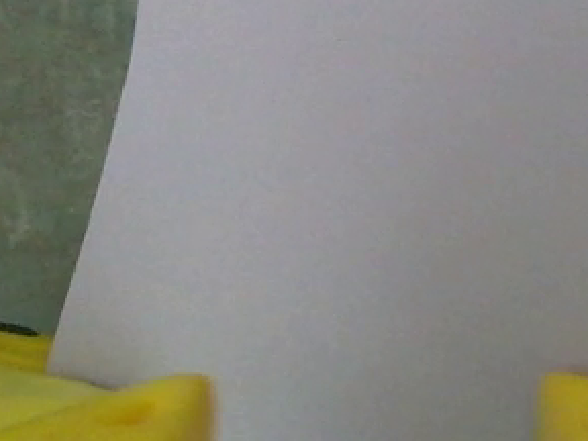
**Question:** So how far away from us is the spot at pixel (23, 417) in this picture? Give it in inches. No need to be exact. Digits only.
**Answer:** 5

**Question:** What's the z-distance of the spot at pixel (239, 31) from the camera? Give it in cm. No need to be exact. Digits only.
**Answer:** 14

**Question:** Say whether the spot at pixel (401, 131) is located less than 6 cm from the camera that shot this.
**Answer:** no

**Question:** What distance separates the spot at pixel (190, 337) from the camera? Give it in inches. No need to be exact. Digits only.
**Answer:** 6

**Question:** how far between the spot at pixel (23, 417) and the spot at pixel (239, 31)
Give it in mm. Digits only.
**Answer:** 68

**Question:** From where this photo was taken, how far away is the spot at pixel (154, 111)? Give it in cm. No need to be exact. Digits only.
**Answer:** 16

